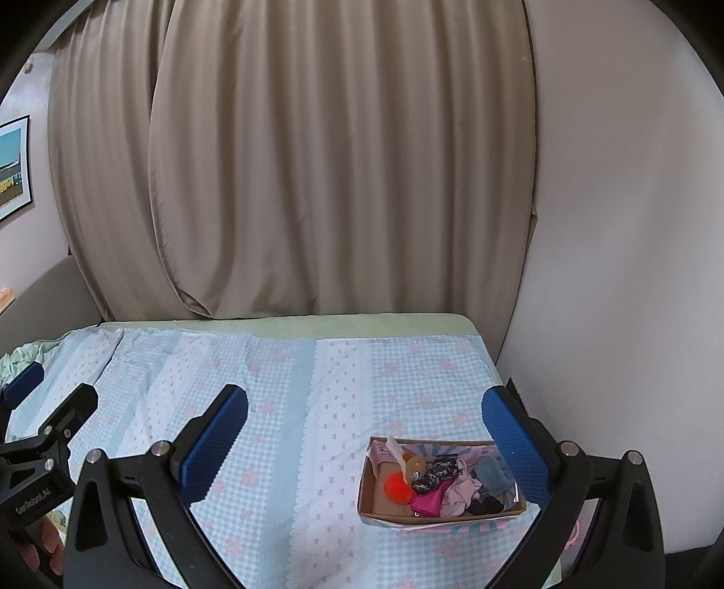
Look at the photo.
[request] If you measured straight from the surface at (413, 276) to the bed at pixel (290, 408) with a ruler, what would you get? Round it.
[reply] 0.56 metres
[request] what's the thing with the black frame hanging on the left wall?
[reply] it's a framed picture.
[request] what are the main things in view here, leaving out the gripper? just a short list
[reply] bed, curtains, open box of small items, framed picture
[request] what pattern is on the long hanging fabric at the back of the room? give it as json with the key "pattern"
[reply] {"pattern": "plain"}
